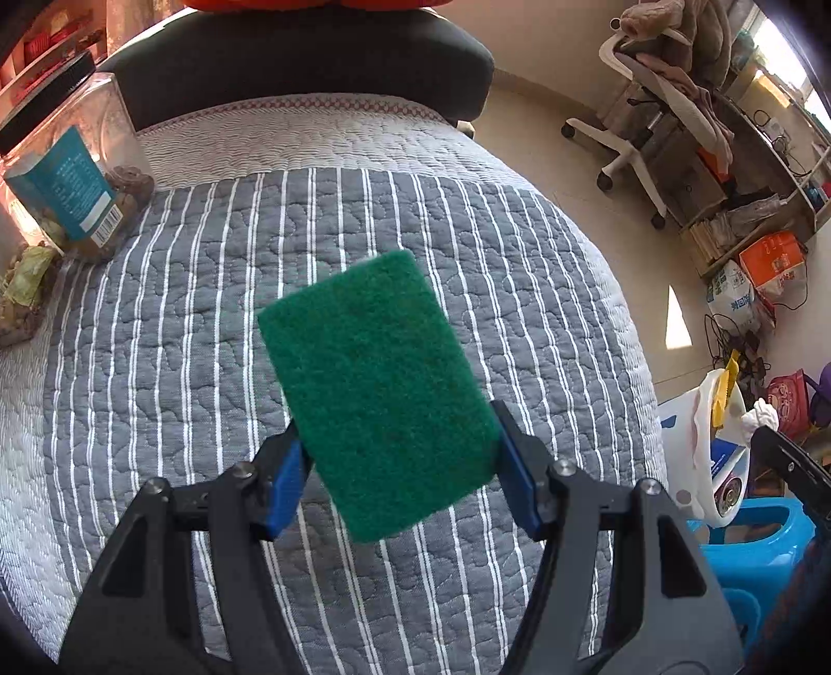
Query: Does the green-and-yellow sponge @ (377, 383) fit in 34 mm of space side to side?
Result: No
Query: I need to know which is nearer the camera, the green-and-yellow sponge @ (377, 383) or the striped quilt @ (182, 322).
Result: The green-and-yellow sponge, by the look of it.
